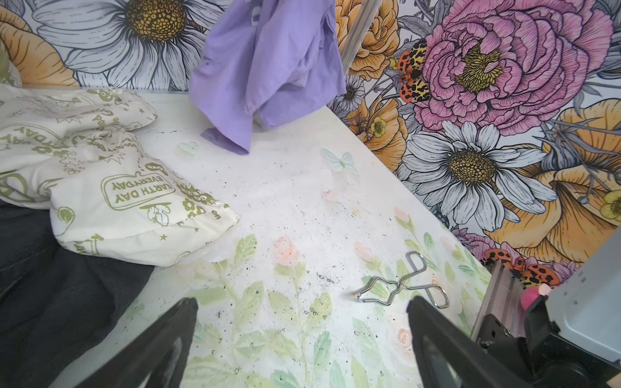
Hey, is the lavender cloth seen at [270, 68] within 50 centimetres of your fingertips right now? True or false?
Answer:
true
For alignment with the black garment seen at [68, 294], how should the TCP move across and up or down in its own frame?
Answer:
left 213 millimetres, down 84 millimetres
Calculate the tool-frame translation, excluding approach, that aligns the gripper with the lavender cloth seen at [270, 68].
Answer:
left 46 millimetres, up 90 millimetres
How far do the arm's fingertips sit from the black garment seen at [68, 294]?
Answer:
about 241 millimetres
